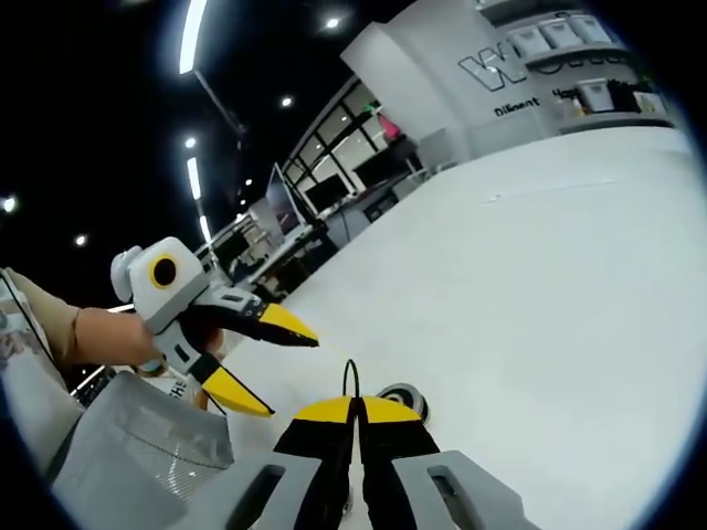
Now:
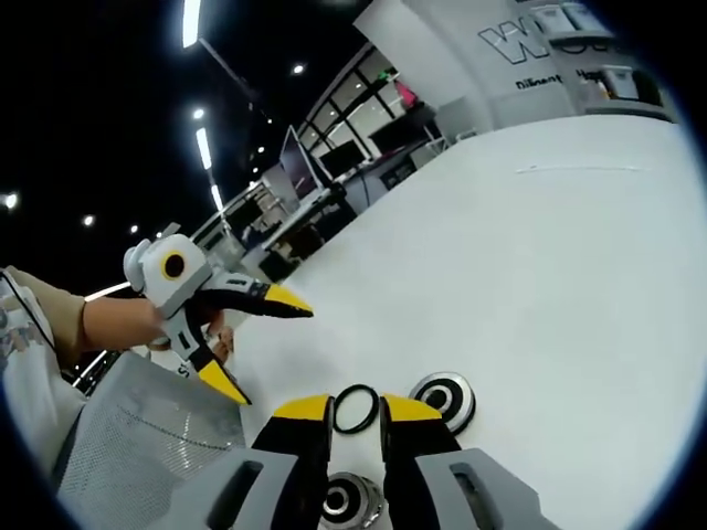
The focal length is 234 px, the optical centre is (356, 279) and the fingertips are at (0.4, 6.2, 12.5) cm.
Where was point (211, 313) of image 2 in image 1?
[206, 330]
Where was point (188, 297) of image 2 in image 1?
[181, 310]
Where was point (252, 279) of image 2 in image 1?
[249, 296]
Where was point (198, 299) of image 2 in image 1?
[191, 314]
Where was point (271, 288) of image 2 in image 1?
[268, 308]
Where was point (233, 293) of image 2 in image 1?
[227, 311]
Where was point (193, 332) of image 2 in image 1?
[192, 343]
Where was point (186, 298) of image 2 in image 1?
[179, 311]
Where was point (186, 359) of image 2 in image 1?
[185, 373]
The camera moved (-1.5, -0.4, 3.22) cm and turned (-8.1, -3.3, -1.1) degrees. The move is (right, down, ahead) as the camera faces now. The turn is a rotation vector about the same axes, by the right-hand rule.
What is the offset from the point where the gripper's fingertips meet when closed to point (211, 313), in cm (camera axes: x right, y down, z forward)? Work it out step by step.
Same point in image 1: (206, 330)
Lens distortion: too large to triangulate
Depth ≈ 23.0 cm
Right of the camera ≈ -16.6 cm
Down from the camera ≈ 3.8 cm
Offset = (right, down, depth) - fingertips = (-16.6, 3.8, 23.0) - (0.4, 6.2, 12.5) = (-17.0, -2.4, 10.5) cm
Between the fingers? no
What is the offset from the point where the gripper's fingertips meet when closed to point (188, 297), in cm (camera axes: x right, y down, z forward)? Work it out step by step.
Same point in image 1: (181, 310)
Lens distortion: too large to triangulate
Depth ≈ 19.3 cm
Right of the camera ≈ -17.1 cm
Down from the camera ≈ 1.8 cm
Offset = (right, down, depth) - fingertips = (-17.1, 1.8, 19.3) - (0.4, 6.2, 12.5) = (-17.5, -4.4, 6.8) cm
Between the fingers? no
